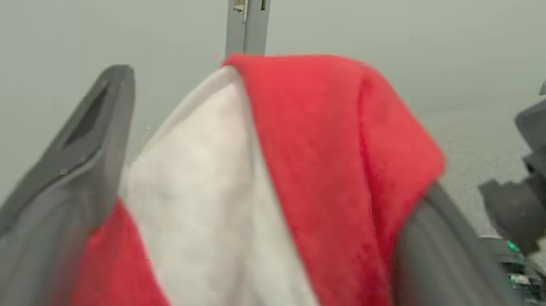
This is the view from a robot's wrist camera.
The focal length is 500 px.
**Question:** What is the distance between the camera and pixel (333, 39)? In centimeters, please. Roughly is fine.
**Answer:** About 96 cm.

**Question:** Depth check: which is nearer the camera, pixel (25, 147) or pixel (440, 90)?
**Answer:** Pixel (25, 147).

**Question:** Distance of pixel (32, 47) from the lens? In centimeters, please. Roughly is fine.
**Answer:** About 65 cm.

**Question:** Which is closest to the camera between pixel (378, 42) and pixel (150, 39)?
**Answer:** Pixel (150, 39).

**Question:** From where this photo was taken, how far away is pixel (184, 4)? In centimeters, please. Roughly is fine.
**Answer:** About 75 cm.

